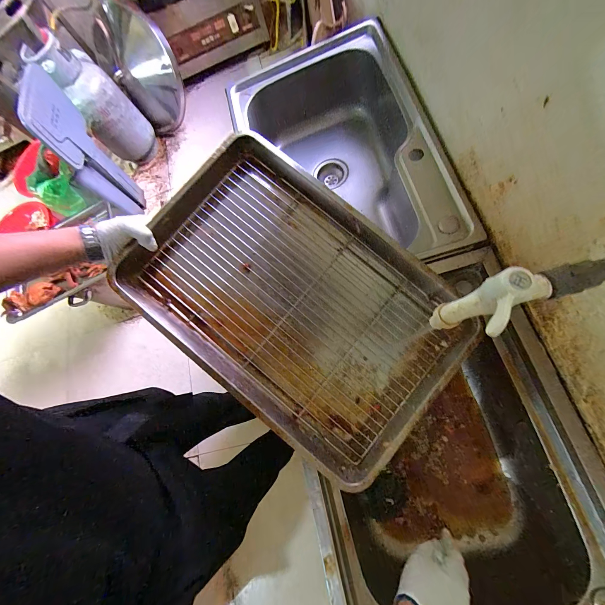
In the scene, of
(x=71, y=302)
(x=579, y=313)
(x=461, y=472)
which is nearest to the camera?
(x=579, y=313)

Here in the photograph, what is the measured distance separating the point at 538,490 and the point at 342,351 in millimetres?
486

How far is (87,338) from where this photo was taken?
5.277 ft

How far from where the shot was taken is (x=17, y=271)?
0.419m

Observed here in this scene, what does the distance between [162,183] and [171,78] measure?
636 millimetres

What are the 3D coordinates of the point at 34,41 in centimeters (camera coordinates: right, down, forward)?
(-138.6, -135.4, 139.6)

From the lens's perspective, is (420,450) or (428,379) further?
(420,450)

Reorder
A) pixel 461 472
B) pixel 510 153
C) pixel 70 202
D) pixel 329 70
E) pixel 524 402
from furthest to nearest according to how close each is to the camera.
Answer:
pixel 70 202 > pixel 329 70 > pixel 461 472 > pixel 524 402 > pixel 510 153

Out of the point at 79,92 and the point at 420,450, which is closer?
the point at 420,450

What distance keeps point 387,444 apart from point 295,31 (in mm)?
2537

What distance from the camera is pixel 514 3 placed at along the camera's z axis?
56.5 cm

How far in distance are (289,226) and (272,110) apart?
23.52 inches

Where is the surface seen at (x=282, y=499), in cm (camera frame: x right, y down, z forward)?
(-9.1, 88.9, 121.7)

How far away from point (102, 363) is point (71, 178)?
98.1cm

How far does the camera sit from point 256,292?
52.9 cm

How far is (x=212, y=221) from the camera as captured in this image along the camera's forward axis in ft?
1.745

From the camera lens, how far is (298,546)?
3.782 ft

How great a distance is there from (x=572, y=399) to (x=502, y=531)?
1.112 ft

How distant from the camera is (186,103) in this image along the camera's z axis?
1.813 meters

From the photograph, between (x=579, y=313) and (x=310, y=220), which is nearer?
(x=579, y=313)

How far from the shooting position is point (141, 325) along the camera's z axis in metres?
1.539

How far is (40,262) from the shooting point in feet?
1.405

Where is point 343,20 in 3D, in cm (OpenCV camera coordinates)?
(11.3, -77.4, 73.9)
